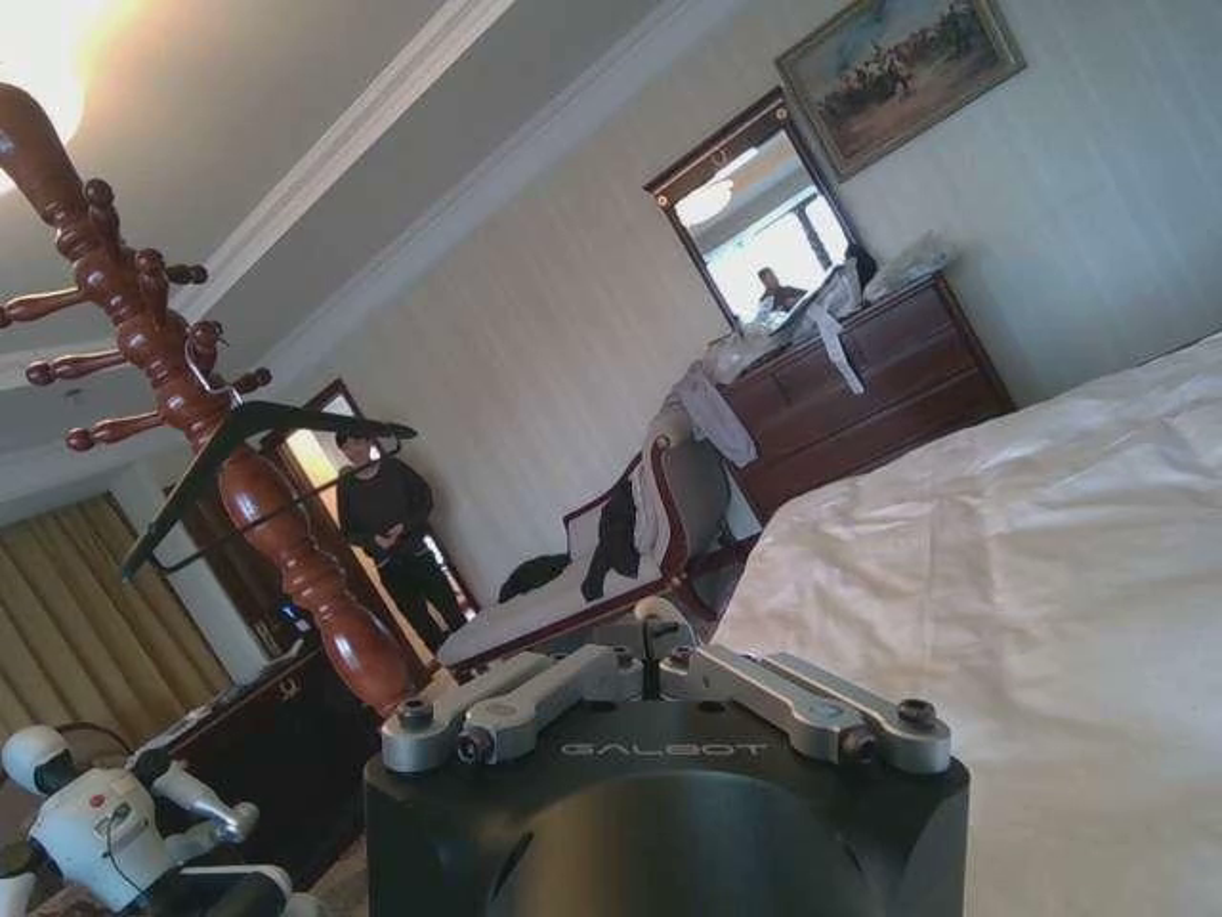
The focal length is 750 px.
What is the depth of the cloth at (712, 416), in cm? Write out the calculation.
Real size ≈ 49.3 cm
Endpoints: (684, 375), (745, 465)
Apparent size = √((745 − 684)² + (465 − 375)²) = 109 px
Distance from the camera = focal length × real size / apparent size = 750 × 49.3 / 109 = 339.2 cm
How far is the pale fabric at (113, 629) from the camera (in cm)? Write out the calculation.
Real size ≈ 147.0 cm
Endpoints: (113, 507), (113, 726)
Apparent size = 726 − 507 = 219 px
Distance from the camera = focal length × real size / apparent size = 750 × 147.0 / 219 = 503.4 cm
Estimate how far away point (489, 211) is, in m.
4.023
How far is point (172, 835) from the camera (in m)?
2.458
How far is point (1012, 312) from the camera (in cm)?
320.4
